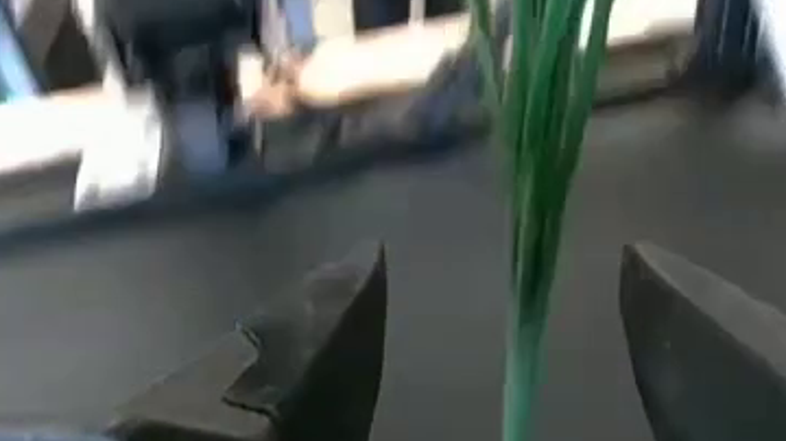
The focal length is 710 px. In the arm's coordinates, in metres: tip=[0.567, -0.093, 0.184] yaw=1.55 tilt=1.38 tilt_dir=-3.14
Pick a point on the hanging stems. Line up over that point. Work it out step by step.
Hanging stems: at (549, 84)
Where the gripper would land: (513, 278)
Error right in the image ≈ 0.007 m
Error up in the image ≈ -0.003 m
Image right, in the arm's axes = (cos(yaw), sin(yaw)) = (cos(1.55), sin(1.55)) = (0.021, 1.000)
Image up, in the arm's axes = (-sin(yaw), cos(yaw)) = (-1.000, 0.021)
Move = error right · image right + error up · image up = 0.007 · (0.021, 1.000) + (-0.003) · (-1.000, 0.021) = (0.003, 0.007) m
Target = tip + move = (0.567, -0.093) + (0.003, 0.007) = (0.570, -0.086) m
Length of the move = √(0.003² + 0.007²) = 0.008 m
Lined up before the move (within 0.02 m)? 0.008 < 0.02, so yes
